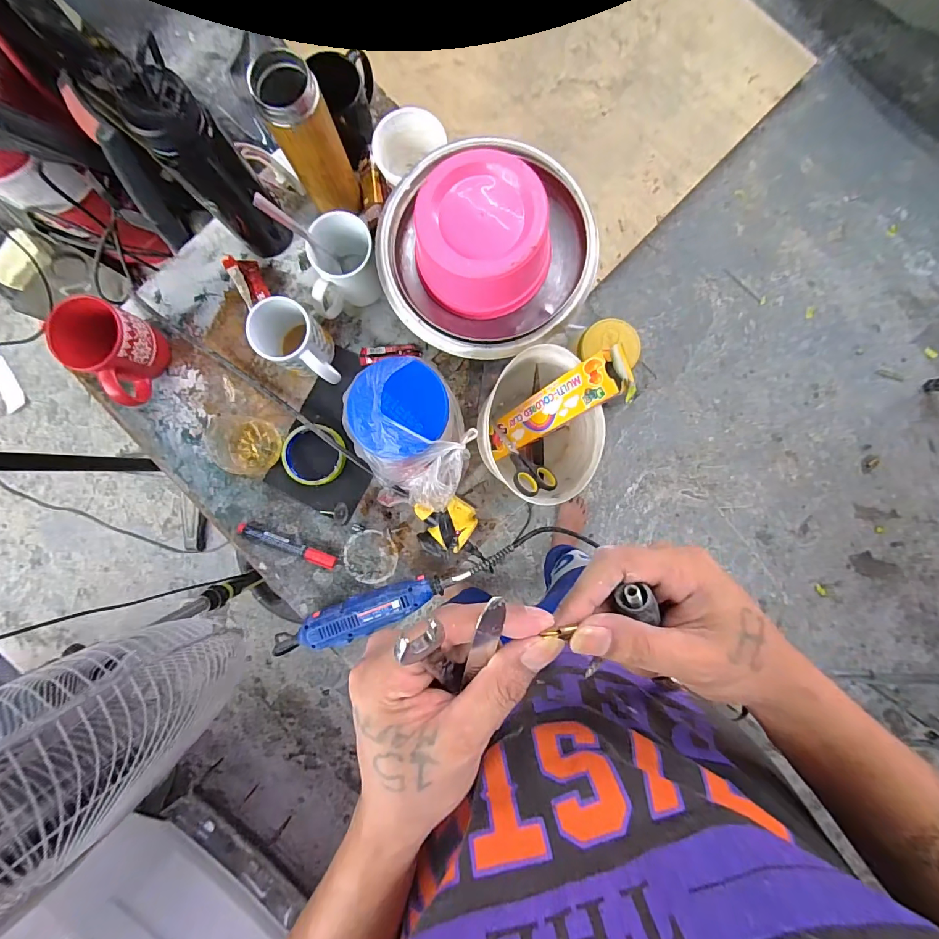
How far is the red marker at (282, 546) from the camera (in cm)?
60.9
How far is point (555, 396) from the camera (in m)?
0.494
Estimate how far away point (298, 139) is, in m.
0.478
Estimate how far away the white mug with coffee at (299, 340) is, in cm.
56.9
